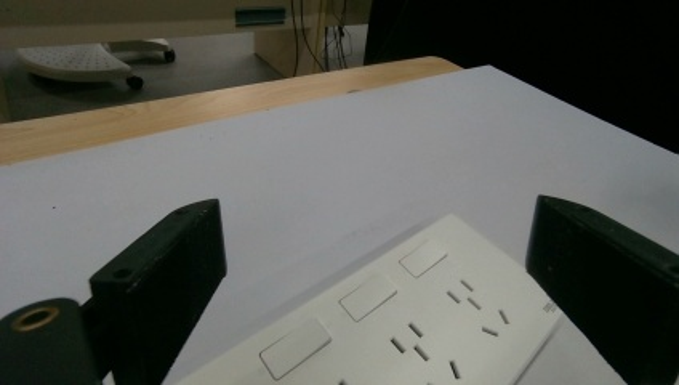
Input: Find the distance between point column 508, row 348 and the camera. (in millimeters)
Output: 165 millimeters.
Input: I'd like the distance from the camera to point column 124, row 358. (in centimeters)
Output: 6.3 centimeters.
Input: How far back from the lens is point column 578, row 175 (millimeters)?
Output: 343 millimeters.
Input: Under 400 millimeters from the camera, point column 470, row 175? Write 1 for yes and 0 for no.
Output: 1
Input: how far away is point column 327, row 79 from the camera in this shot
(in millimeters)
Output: 472 millimeters.
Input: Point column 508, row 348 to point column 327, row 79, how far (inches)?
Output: 15.5 inches.
